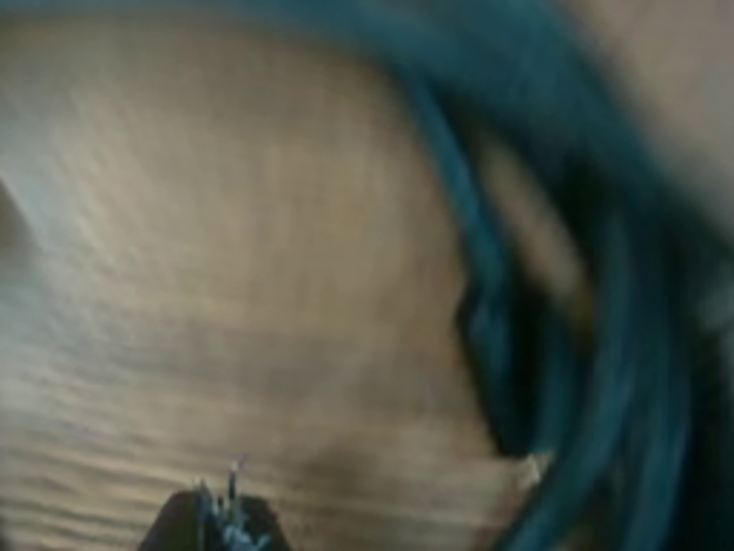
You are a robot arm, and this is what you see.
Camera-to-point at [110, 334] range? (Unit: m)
approx. 0.123 m
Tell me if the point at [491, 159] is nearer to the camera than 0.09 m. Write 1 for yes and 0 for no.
0
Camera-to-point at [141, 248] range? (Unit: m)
approx. 0.124 m
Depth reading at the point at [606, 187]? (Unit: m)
approx. 0.135 m
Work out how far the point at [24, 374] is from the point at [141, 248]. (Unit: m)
approx. 0.023 m
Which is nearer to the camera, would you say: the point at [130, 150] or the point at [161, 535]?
the point at [161, 535]
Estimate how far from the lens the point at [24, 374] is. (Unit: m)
approx. 0.121 m
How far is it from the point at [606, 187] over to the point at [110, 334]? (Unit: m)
approx. 0.071 m
